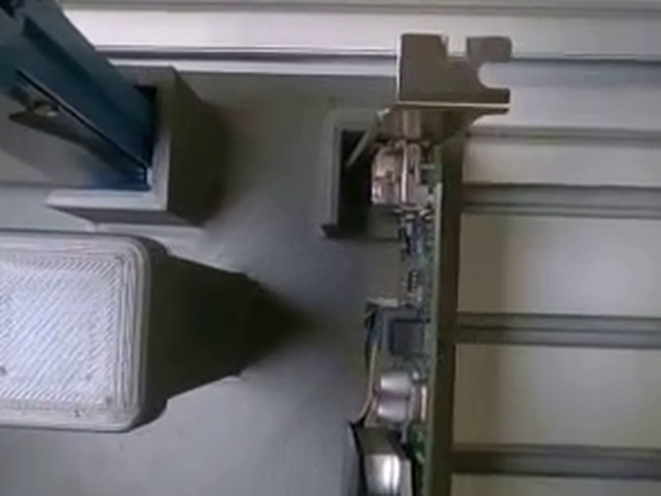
[request] Verify: the gpu located at x=409, y=388 has smaller depth from the camera than the ribbed grey block located at x=59, y=332. Yes or no?
[reply] no
[request] How distant is point x=328, y=224 from the grey fixture tray located at x=233, y=476?
[reply] About 8.6 centimeters, straight-line.
[request] depth of point x=161, y=25
[reply] I'd estimate 28.5 centimeters.
[request] Point x=206, y=359 or point x=215, y=66: which one is nearer the camera?
[reply] Point x=206, y=359, it seems.
[request] What is the true 3D distance from the ribbed grey block located at x=59, y=332 to point x=206, y=359?
[reply] Approximately 6.6 centimeters.
[request] what is distance of the grey fixture tray located at x=233, y=476 to the camera
[reply] Its depth is about 26.5 centimeters.
[request] What's the z-distance of point x=628, y=312 from the camera?
[reply] About 26.7 centimeters from the camera.
[request] need distance the gpu located at x=409, y=388 to point x=215, y=66
[reply] Around 13.7 centimeters.
